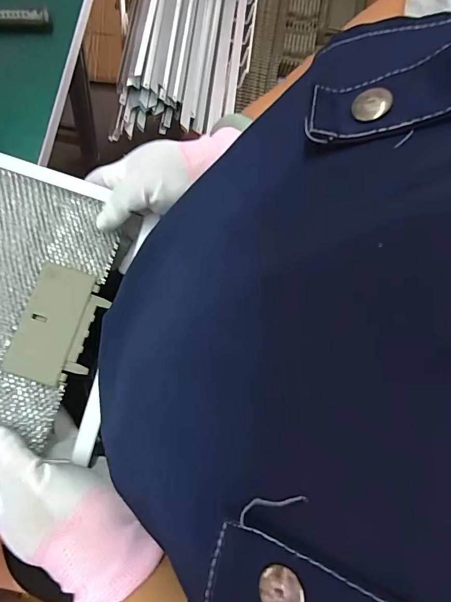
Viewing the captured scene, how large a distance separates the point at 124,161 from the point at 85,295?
0.347ft

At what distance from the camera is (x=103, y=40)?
1169 mm

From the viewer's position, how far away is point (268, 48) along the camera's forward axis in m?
0.778

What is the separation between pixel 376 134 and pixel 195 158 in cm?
15.0

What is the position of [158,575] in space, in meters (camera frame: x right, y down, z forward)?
(-0.041, 0.150, 0.213)

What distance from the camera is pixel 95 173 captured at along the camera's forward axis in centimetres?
30.6

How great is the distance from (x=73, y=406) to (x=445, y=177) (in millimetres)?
290

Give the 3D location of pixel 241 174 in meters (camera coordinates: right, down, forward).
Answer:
(0.004, -0.067, 0.216)

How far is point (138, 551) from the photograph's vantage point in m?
0.217

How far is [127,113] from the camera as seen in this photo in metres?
0.552

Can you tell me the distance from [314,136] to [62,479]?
22.1 cm

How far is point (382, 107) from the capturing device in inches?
6.39

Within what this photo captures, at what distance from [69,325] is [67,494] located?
0.115 meters

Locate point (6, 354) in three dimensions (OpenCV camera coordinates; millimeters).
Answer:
(-160, 38, 263)

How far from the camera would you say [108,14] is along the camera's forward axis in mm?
1137

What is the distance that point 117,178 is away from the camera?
295 millimetres

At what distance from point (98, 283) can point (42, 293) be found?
42 millimetres

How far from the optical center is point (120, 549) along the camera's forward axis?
21.4 cm
